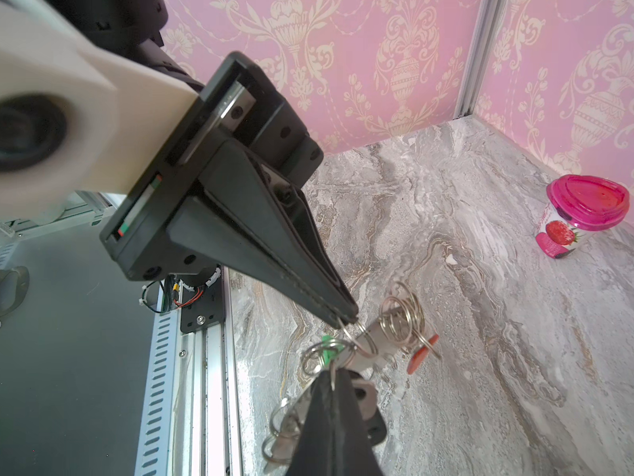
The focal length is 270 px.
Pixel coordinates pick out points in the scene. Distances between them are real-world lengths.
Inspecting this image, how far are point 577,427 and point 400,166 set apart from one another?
509 mm

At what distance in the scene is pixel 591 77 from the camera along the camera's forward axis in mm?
463

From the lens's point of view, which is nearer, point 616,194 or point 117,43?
point 117,43

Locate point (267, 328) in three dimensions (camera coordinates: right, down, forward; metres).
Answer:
(-0.077, 0.135, 0.436)

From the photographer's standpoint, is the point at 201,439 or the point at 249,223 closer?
the point at 249,223

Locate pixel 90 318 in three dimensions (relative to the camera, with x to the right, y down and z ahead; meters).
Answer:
(-0.395, 0.132, 0.497)

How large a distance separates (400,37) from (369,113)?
6.83 inches

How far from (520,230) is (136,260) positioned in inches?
22.83

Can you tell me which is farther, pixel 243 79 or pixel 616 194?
pixel 616 194

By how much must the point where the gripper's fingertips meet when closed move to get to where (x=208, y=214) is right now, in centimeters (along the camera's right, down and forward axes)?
(-4.7, -5.7, 1.2)

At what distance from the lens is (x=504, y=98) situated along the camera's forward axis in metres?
0.65

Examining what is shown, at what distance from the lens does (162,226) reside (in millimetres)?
112

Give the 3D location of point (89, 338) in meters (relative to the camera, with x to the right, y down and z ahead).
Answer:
(-0.377, 0.156, 0.472)

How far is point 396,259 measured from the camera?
0.48 m

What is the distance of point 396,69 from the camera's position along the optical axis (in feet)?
2.15

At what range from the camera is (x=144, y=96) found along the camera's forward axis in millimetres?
95

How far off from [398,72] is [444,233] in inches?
16.74

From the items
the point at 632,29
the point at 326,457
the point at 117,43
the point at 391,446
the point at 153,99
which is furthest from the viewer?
the point at 632,29

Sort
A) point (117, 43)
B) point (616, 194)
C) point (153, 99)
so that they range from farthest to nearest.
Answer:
point (616, 194)
point (117, 43)
point (153, 99)

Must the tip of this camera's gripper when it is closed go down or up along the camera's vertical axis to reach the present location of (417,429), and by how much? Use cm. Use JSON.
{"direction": "down", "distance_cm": 17.3}

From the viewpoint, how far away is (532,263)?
0.43m

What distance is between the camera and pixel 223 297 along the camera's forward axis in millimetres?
479

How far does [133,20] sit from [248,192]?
100mm

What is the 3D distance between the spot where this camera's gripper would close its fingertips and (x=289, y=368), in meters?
0.33

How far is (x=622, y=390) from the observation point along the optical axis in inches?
12.42

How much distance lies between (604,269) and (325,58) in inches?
25.70

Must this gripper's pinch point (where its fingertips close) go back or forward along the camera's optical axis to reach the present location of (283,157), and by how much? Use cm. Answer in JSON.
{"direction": "forward", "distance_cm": 5.4}
